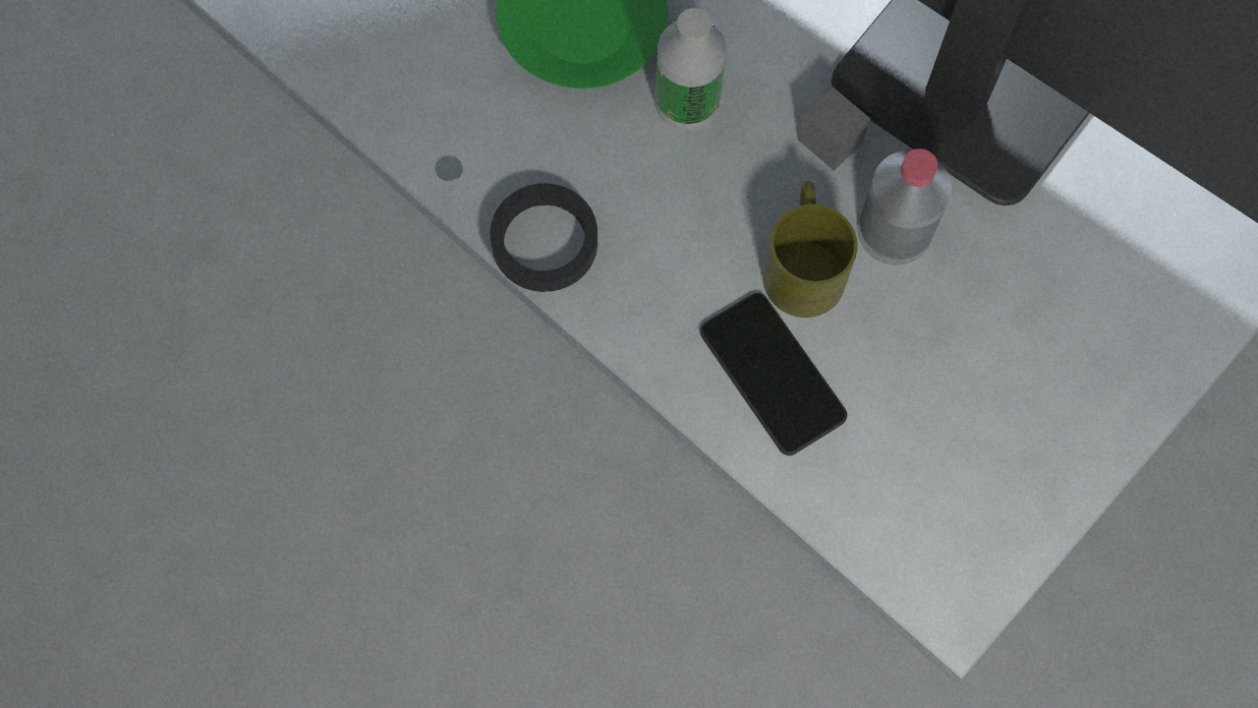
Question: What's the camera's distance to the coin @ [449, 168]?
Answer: 162 centimeters.

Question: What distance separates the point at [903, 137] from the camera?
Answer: I'd estimate 163 centimeters.

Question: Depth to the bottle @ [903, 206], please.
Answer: Somewhere near 149 centimeters.

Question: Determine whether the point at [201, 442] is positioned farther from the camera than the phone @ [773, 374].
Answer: yes

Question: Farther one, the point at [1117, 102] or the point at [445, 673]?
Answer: I think the point at [445, 673].

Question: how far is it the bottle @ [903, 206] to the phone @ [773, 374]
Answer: Roughly 19 centimeters.

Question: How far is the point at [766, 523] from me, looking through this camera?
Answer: I'd estimate 219 centimeters.

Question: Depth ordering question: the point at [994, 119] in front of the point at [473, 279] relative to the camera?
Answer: yes

